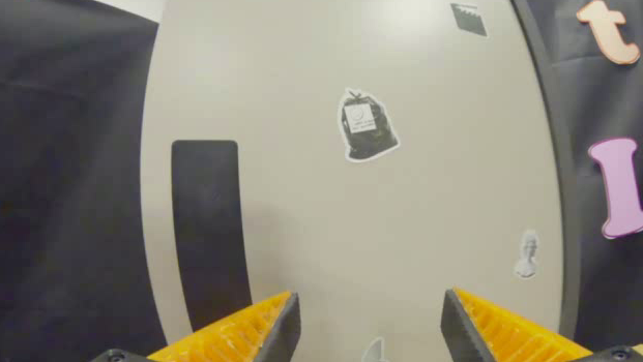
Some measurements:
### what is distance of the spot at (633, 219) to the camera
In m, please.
I'd say 0.568 metres.

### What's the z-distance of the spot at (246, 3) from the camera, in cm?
19.7 centimetres or so.

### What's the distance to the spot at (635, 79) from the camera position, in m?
0.565 metres or so.

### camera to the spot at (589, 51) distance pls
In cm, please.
63.7 centimetres.

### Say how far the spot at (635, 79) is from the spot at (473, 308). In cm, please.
Close to 98.9 centimetres.

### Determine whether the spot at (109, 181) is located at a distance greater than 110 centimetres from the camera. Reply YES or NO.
NO

